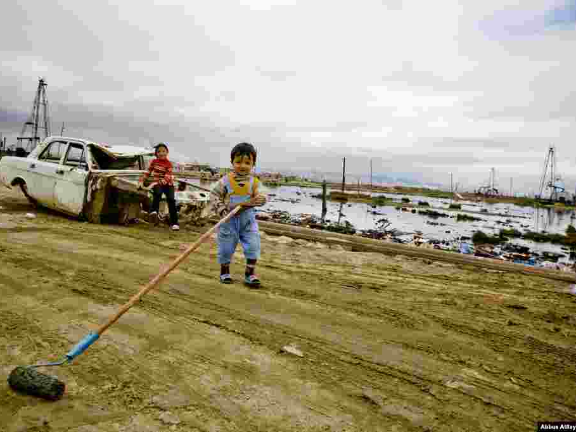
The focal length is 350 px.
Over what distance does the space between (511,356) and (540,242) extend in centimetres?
1438

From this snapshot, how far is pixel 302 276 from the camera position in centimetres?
446

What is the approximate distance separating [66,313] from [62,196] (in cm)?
531

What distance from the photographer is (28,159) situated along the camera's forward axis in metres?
7.61

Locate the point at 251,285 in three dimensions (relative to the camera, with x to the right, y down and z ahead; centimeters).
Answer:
(-40, 76, 384)

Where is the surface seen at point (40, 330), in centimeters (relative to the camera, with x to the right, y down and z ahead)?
(-172, 79, 242)

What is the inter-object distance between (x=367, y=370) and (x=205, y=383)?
3.37 feet

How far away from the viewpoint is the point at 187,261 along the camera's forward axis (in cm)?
463

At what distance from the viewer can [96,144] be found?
281 inches

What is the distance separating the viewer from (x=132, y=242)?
5.60 meters

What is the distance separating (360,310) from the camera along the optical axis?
336cm

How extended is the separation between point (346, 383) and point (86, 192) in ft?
21.2

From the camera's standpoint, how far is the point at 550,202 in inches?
2546

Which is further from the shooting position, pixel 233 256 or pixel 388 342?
pixel 233 256

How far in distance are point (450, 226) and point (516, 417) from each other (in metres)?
17.8

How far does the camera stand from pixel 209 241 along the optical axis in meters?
6.41

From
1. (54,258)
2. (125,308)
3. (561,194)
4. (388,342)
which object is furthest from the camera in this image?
(561,194)

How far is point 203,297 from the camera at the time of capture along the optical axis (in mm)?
3368

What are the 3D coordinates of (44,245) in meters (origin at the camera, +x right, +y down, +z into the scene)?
(-3.33, 0.40, 4.77)

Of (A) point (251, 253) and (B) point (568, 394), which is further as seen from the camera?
(A) point (251, 253)

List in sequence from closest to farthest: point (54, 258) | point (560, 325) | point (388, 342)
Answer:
1. point (388, 342)
2. point (560, 325)
3. point (54, 258)

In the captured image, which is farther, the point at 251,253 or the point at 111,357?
the point at 251,253

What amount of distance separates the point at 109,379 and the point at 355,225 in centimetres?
1380
